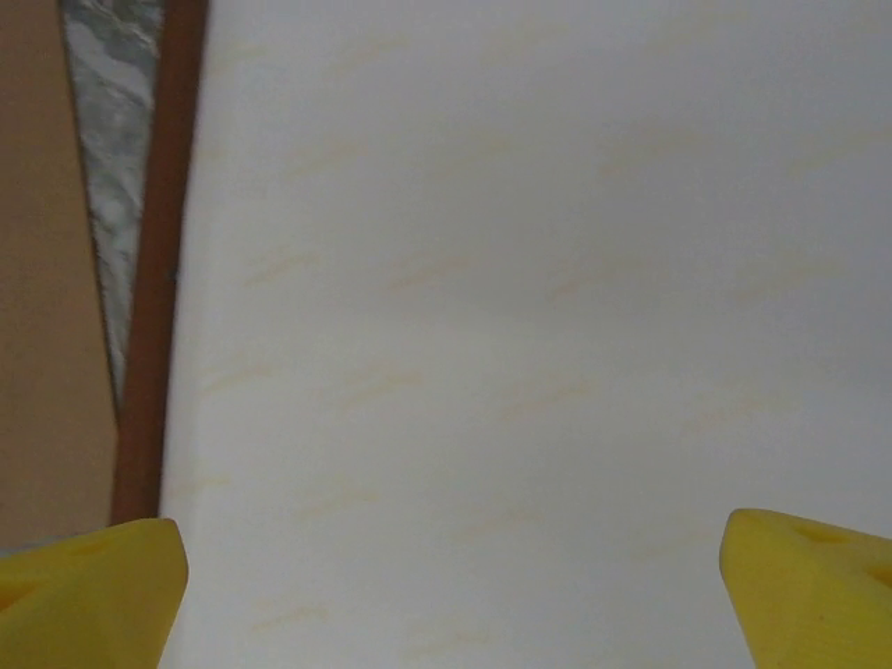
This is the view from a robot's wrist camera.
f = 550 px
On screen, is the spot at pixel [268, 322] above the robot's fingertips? Yes.
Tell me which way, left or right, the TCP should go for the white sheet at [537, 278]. Right.
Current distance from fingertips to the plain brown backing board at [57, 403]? About 0.214 m.
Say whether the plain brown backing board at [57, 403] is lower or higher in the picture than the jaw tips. Higher.
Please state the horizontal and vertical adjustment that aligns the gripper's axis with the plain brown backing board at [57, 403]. Left 0.166 m; down 0.052 m.
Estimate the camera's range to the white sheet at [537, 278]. About 0.190 m.
